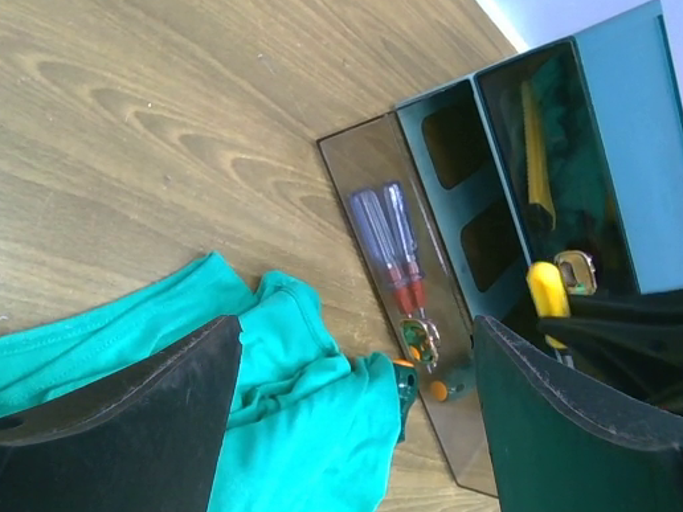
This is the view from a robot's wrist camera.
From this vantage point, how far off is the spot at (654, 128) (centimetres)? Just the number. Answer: 42.7
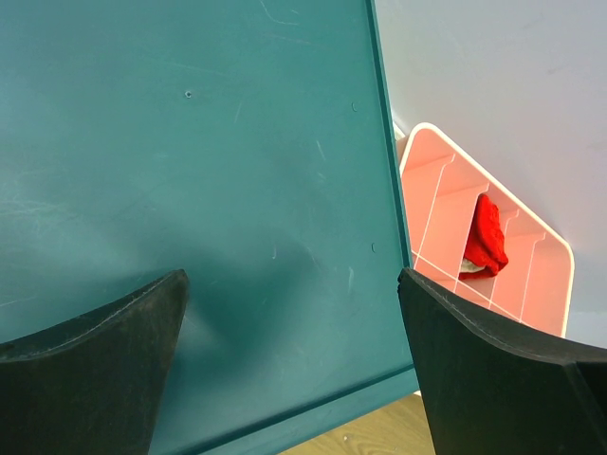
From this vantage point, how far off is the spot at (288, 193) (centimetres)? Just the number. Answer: 18.1
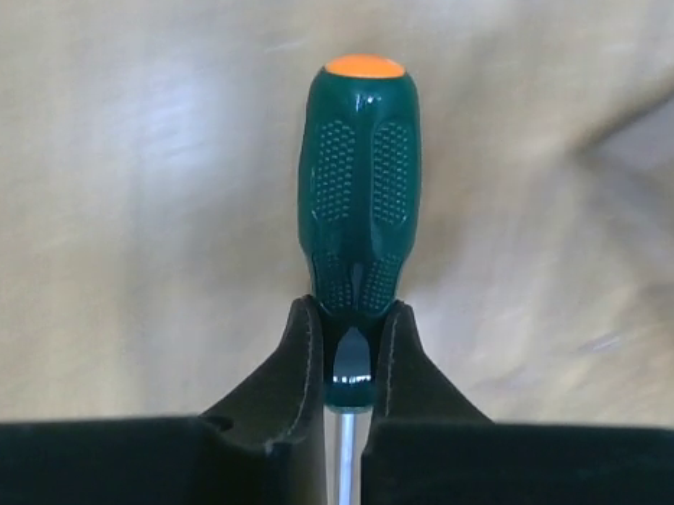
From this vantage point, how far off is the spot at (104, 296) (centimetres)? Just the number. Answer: 16.5
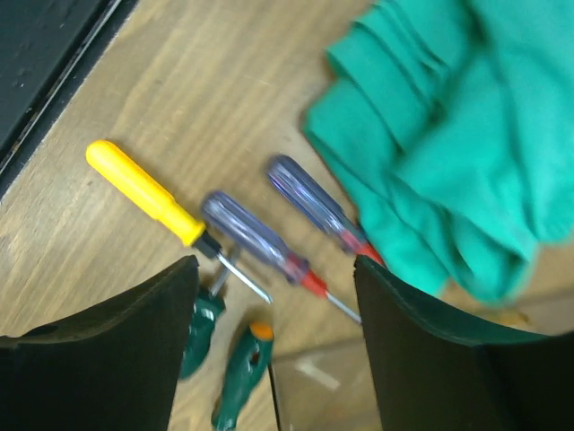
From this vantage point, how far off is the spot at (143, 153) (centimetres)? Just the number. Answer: 21.8
